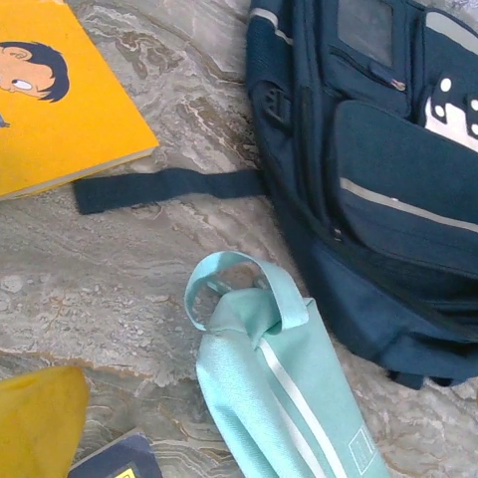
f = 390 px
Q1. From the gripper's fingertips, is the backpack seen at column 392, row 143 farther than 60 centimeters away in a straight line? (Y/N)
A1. N.

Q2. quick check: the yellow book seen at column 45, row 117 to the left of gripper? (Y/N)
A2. Y.

